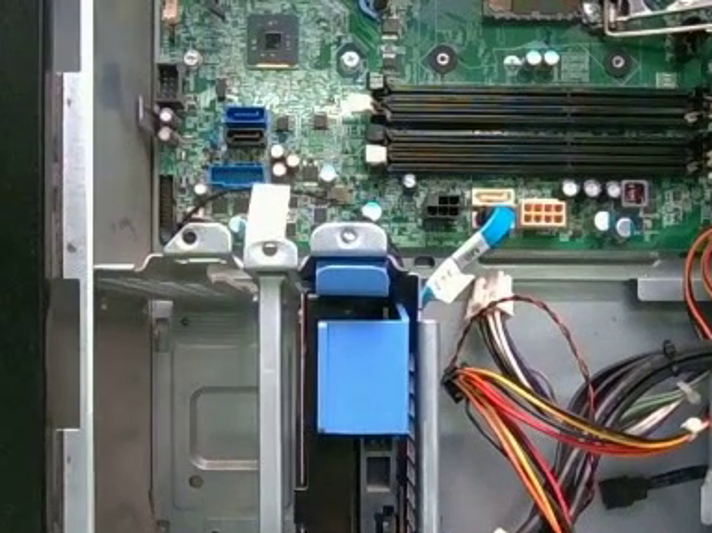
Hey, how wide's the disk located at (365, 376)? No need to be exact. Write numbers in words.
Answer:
two centimetres
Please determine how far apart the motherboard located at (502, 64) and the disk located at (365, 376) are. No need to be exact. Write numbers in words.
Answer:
twenty centimetres
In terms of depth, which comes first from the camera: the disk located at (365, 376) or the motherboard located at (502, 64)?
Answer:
the disk
